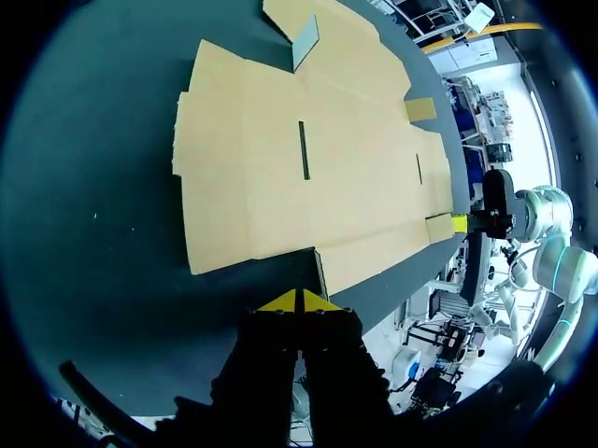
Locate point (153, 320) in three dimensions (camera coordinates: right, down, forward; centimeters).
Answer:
(-8.4, 5.8, 7.8)

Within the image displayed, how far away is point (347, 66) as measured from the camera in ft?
0.526

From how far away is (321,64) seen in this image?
142mm

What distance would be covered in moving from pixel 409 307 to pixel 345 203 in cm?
188.9

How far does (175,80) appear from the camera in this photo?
8.3 centimetres

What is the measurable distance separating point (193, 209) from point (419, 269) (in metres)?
0.272

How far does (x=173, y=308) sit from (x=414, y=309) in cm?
195.6

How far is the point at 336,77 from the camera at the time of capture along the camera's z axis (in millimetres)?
151

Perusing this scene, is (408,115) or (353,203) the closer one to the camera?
(353,203)

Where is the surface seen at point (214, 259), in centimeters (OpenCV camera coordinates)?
(-4.7, 2.2, 9.8)

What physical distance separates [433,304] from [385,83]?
5.989ft

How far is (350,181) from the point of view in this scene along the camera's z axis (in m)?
0.154

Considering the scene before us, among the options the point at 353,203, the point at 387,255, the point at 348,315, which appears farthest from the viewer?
the point at 387,255

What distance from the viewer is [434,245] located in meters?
0.265

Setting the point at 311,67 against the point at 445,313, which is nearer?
the point at 311,67

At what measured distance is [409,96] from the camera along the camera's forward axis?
24.4 cm

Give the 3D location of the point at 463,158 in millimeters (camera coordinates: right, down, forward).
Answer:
(565, -210, 484)

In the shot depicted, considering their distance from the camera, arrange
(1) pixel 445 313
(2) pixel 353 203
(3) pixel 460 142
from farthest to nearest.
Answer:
(1) pixel 445 313, (3) pixel 460 142, (2) pixel 353 203

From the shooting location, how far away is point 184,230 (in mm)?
92

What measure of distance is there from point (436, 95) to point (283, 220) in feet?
1.895

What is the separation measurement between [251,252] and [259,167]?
5.0 centimetres

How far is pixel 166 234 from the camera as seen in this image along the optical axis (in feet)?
0.285
